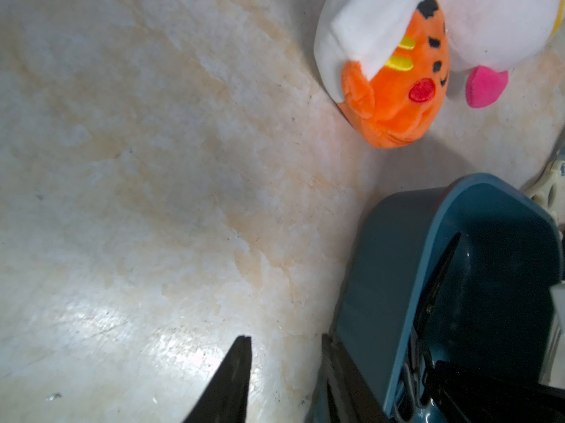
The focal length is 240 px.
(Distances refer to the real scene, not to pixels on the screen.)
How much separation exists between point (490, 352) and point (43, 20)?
35.8 centimetres

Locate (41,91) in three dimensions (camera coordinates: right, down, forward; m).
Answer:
(-0.109, -0.051, 0.112)

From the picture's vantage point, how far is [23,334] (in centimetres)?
11.4

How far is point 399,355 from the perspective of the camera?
11.6cm

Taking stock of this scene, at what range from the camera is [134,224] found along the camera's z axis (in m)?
0.128

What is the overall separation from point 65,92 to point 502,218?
293 mm

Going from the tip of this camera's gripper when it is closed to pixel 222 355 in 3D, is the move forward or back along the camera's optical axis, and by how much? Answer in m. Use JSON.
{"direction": "forward", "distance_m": 0.054}

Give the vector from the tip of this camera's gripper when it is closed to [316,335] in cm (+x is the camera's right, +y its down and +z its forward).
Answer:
(2.2, 3.5, 7.9)

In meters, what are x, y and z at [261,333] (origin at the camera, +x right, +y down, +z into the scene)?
(-0.014, 0.076, 0.158)

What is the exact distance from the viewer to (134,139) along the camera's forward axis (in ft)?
0.413

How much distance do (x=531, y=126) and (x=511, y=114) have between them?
0.044 m

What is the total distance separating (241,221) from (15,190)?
10.3 centimetres

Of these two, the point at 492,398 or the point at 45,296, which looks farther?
the point at 492,398

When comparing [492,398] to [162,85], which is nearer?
[162,85]

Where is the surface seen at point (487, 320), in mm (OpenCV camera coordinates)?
(185, 92, 206)

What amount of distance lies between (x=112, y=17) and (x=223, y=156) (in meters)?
0.079

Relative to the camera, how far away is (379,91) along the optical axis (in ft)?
0.398

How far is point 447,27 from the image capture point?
0.149 m

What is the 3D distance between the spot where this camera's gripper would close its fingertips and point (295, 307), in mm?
72

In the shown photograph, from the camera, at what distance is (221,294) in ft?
0.481

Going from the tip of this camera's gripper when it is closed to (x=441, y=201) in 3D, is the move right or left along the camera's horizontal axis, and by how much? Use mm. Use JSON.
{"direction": "right", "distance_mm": 81}

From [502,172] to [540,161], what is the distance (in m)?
0.083

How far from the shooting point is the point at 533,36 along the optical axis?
142 millimetres

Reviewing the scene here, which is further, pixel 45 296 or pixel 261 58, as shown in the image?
pixel 261 58

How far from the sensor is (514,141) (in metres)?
0.256
